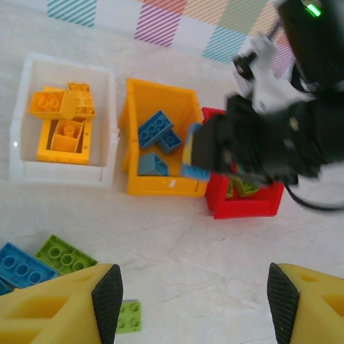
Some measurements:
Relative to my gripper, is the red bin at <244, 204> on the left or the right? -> right
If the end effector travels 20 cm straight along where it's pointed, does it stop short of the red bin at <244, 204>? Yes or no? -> yes
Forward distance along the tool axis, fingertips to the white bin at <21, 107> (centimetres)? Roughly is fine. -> about 27 cm
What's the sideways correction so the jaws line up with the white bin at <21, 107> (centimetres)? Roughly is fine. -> left by 21 cm
